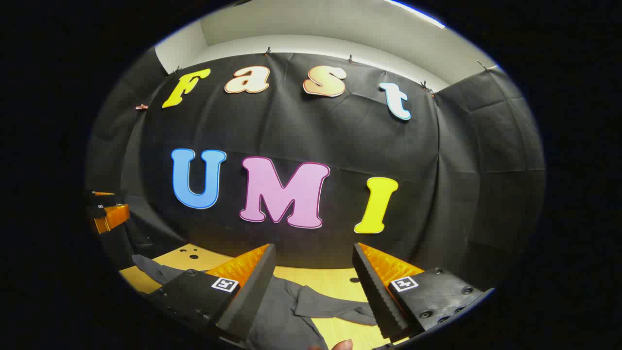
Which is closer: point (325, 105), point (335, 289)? point (335, 289)
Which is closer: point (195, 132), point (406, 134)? point (195, 132)
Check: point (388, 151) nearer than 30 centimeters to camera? no
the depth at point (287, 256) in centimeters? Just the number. 67.0
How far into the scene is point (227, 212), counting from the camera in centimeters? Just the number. 61.0
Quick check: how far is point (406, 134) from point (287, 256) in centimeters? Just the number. 94.1
